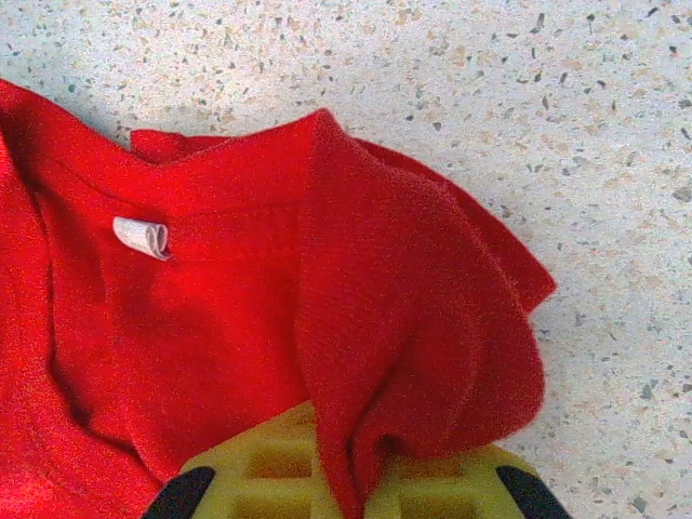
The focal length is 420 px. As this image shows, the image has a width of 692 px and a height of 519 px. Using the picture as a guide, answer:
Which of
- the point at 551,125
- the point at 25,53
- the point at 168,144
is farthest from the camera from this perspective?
the point at 25,53

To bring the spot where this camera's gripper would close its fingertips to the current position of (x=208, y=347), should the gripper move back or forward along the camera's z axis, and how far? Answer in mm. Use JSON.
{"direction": "forward", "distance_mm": 41}

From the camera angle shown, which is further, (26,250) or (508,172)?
(26,250)

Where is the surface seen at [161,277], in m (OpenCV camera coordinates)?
(-0.062, 0.005, 0.141)

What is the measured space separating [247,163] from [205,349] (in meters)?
0.060

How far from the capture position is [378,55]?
127 mm

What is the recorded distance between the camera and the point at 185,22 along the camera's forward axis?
0.145 m

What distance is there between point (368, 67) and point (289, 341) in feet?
0.283

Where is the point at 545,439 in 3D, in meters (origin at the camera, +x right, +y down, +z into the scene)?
(0.057, 0.050, 0.120)

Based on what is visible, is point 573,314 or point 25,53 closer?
point 573,314

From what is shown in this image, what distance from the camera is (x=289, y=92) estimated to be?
13.6 cm

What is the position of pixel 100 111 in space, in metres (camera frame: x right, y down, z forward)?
(-0.093, -0.057, 0.158)

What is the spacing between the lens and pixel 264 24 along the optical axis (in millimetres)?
137

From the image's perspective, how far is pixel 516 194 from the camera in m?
0.119

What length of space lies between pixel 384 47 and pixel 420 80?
0.015 m

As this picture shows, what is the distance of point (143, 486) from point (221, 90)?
0.136 meters

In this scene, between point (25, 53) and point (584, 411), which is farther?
point (25, 53)

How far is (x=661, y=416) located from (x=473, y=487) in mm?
86

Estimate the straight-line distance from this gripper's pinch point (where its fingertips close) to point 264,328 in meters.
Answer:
0.047

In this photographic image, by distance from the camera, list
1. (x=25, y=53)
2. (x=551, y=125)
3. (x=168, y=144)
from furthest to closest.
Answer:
(x=25, y=53) → (x=168, y=144) → (x=551, y=125)

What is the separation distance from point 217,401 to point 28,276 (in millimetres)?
93

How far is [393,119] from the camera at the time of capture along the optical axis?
0.417 feet

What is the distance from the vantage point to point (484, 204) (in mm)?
121

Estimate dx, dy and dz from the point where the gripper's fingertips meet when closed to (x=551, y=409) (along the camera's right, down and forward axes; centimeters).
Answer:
(5.7, 0.7, 2.6)

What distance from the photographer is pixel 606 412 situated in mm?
115

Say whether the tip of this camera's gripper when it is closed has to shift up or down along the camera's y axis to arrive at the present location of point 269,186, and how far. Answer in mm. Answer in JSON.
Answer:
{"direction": "up", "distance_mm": 57}

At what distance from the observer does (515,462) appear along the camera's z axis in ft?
0.211
